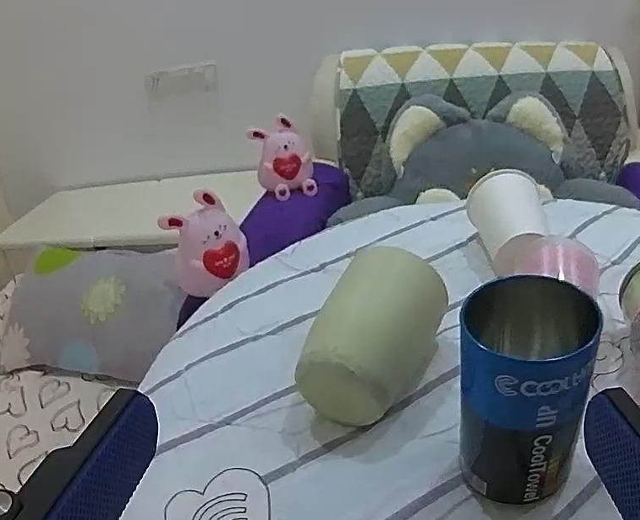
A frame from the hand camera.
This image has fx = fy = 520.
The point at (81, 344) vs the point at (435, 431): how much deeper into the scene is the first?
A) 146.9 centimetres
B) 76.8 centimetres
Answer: B)
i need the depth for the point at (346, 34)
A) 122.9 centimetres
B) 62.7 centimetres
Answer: A)
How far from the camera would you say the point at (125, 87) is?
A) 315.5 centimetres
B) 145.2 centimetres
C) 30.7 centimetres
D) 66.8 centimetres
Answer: B)
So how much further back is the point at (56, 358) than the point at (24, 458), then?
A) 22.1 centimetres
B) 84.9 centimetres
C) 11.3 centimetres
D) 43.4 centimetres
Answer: A)
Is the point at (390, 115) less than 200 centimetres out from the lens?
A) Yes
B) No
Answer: A)
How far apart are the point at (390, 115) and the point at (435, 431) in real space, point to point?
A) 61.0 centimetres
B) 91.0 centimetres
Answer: B)
